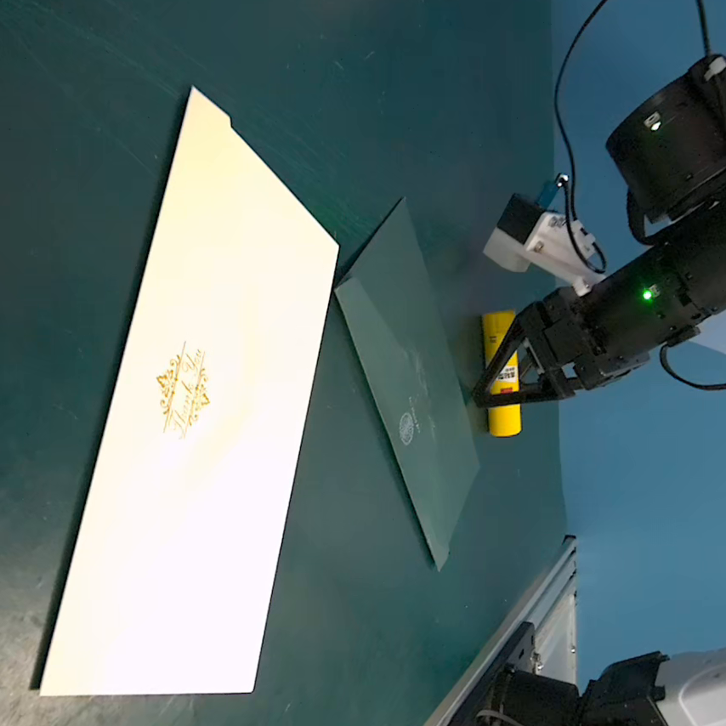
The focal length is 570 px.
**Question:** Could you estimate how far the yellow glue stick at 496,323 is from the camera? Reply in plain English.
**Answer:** Depth: 466 mm.

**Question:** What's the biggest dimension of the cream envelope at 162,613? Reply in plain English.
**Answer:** Estimated 214 mm.

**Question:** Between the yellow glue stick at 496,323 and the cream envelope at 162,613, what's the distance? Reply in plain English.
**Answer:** My estimate is 360 mm.

